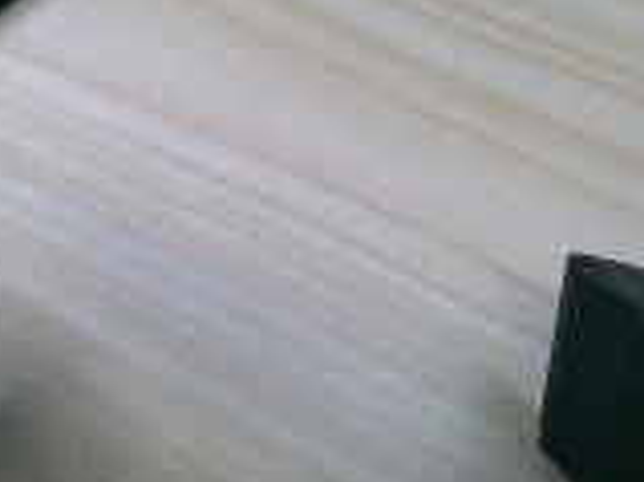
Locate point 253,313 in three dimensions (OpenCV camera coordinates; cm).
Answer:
(-0.9, 0.9, 11.3)

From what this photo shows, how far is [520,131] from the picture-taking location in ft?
0.44

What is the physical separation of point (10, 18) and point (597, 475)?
105 mm

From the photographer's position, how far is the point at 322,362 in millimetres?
112

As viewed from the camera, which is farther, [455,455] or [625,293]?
[455,455]

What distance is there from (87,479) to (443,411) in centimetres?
4.4

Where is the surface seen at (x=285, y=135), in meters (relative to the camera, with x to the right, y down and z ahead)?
(-0.006, -0.015, 0.129)

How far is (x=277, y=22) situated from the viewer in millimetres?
140

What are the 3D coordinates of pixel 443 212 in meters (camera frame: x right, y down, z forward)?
(0.016, -0.004, 0.125)

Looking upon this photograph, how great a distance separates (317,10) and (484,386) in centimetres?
6.5

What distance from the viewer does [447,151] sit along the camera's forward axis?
131mm

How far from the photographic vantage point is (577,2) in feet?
0.49

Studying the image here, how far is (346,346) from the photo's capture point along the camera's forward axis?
11.3cm

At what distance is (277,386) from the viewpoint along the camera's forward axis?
10.9 centimetres

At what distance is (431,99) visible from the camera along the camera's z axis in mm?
136

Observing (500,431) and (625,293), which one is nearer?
(625,293)

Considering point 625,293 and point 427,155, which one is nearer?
point 625,293

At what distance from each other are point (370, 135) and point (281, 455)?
50mm

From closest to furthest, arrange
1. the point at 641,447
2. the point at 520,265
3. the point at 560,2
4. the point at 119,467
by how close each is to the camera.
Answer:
the point at 641,447
the point at 119,467
the point at 520,265
the point at 560,2

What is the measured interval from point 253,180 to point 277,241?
10 mm

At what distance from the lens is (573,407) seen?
0.09 metres

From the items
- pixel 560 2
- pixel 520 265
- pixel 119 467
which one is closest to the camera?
pixel 119 467
